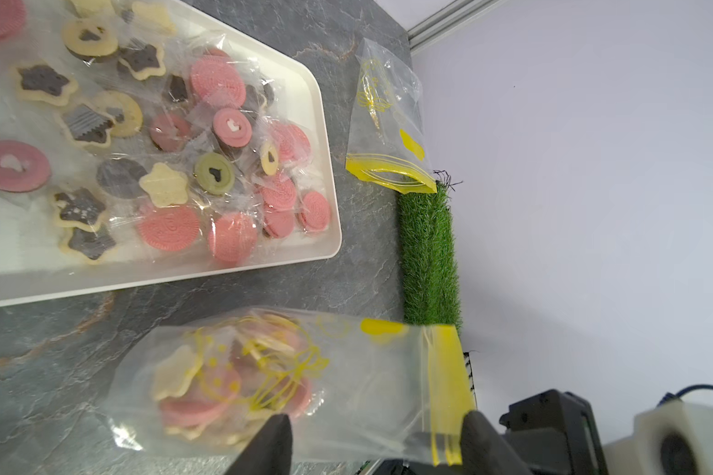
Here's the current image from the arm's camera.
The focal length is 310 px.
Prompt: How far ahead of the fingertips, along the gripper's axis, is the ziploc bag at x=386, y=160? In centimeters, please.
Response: 40.6 cm

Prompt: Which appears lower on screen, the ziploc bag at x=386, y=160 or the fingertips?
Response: The fingertips

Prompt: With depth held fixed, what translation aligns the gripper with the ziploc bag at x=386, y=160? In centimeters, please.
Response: Right 2.5 cm, then up 0.1 cm

